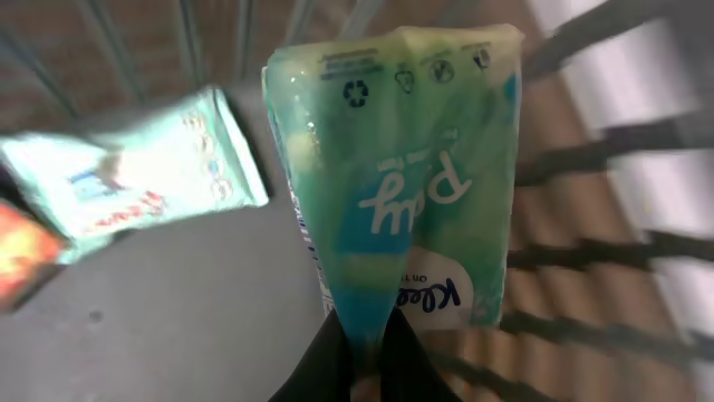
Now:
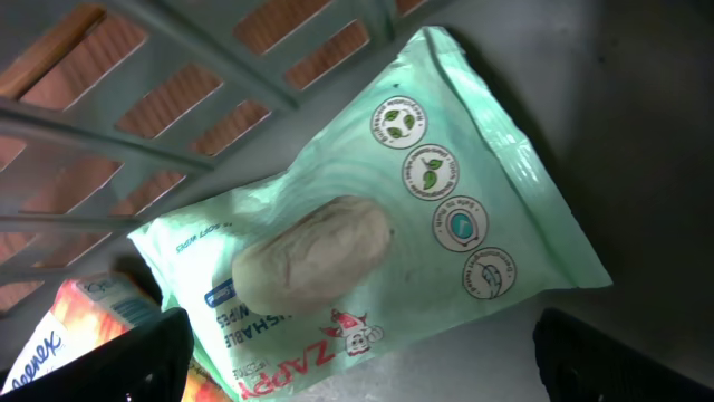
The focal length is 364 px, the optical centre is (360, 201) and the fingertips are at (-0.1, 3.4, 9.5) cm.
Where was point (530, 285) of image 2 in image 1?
[237, 198]
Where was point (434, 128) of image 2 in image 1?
[209, 127]
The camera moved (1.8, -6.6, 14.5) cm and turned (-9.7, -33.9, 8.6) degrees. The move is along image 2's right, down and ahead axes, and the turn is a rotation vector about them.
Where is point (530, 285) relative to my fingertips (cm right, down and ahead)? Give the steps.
In image 1: (237, 198)
Lens distortion: small
Without the rotation = (237, 198) rotated by (9.7, 33.9, -8.6) degrees = (455, 137)
Shift in y = 137 − 285 = -148 px
Pixels from centre = 137 − 201 = -64 px
Depth = (focal length × move down − pixels from centre × move ahead) / shift = (364 × (-6.6) − (-64) × 14.5) / (-148) = (-2402.4 − (-928)) / (-148) = -1474.4 / (-148) = 10.0 cm
Right of the camera = (x − centre x) × depth / focal length = (530 − 360) × 10.0 / 364 = 4.7 cm
Down from the camera = (y − centre y) × depth / focal length = (285 − 201) × 10.0 / 364 = 2.3 cm
From the fingertips = (right, down, depth) − fingertips = (4.7, 2.3, 10.0) − (-0.1, 3.4, 9.5) = (4.8, -1.1, 0.5) cm
Between the fingers? maybe
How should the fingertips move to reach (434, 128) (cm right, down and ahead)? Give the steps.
In image 1: (209, 127)
Lens distortion: small
Without the rotation = (209, 127) rotated by (9.7, 33.9, -8.6) degrees = (417, 73)
Shift in y = 73 − 128 = -55 px
Pixels from centre = 73 − 201 = -128 px
Depth = (focal length × move down − pixels from centre × move ahead) / shift = (364 × (-6.6) − (-128) × 14.5) / (-55) = (-2402.4 − (-1856)) / (-55) = -546.4 / (-55) = 9.9 cm
Right of the camera = (x − centre x) × depth / focal length = (434 − 360) × 9.9 / 364 = 2.0 cm
Down from the camera = (y − centre y) × depth / focal length = (128 − 201) × 9.9 / 364 = -2.0 cm
From the fingertips = (right, down, depth) − fingertips = (2.0, -2.0, 9.9) − (-0.1, 3.4, 9.5) = (2.1, -5.4, 0.4) cm
Between the fingers? no
